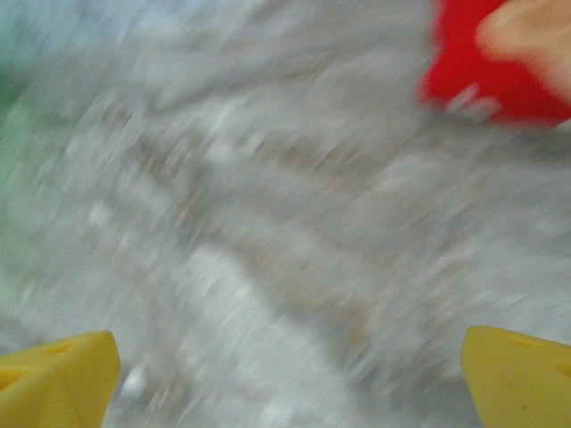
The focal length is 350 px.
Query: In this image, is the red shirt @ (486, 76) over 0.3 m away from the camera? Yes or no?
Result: no
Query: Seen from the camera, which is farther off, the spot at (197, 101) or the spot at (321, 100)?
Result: spot at (197, 101)
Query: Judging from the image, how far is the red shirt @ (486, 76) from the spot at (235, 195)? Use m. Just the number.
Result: 0.214
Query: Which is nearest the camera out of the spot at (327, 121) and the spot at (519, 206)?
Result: spot at (519, 206)
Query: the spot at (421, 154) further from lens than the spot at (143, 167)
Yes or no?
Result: no
